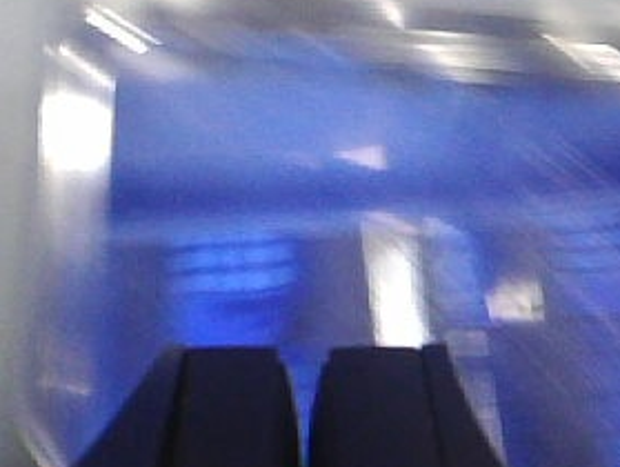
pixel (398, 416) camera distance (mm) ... 102
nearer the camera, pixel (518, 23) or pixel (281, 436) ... pixel (281, 436)
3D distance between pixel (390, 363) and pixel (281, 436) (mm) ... 14
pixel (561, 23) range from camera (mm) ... 397
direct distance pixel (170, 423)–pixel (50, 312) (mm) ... 178
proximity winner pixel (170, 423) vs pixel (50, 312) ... pixel (170, 423)
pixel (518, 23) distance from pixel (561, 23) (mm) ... 16
